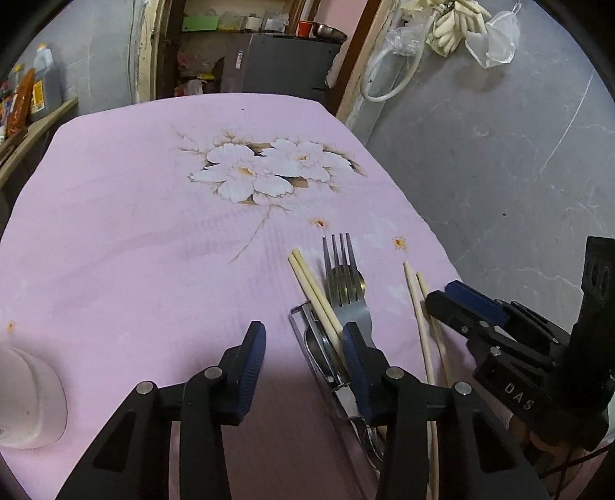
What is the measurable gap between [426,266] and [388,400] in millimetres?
154

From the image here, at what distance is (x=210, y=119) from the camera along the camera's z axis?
25.2cm

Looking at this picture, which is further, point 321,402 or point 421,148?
point 421,148

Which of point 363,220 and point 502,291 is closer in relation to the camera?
point 363,220

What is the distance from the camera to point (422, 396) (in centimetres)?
6.1

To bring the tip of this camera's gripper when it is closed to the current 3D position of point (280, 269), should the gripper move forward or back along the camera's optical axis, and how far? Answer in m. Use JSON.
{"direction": "forward", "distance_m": 0.020}

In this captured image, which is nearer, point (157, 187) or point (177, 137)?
point (157, 187)

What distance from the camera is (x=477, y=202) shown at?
50.3 centimetres

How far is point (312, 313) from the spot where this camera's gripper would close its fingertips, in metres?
0.012

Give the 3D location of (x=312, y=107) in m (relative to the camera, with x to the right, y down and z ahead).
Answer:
(0.015, -0.274, 0.338)

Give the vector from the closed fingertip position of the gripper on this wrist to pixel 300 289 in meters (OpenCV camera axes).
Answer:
(-0.002, -0.022, 0.016)

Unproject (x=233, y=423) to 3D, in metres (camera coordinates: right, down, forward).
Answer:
(-0.021, 0.047, 0.059)

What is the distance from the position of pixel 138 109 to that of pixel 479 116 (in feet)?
2.517

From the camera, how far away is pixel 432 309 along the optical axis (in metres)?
0.148

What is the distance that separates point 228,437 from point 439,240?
2.463 feet

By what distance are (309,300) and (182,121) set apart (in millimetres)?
282

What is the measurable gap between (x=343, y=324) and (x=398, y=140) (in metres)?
0.818

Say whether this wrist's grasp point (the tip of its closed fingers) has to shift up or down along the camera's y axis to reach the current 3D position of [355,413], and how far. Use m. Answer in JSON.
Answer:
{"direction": "down", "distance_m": 0.044}

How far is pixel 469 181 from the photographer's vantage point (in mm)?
511

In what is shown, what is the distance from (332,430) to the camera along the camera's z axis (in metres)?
0.103

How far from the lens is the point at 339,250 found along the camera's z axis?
0.170m

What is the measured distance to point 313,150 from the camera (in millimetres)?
258

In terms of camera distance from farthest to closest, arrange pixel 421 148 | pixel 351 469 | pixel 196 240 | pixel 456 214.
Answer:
pixel 421 148 > pixel 456 214 > pixel 196 240 > pixel 351 469

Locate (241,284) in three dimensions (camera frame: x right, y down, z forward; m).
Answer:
(-0.037, 0.010, 0.138)

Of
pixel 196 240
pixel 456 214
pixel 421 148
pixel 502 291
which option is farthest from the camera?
pixel 421 148

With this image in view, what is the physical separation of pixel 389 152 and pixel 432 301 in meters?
0.801

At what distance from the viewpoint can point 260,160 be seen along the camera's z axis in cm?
22.1
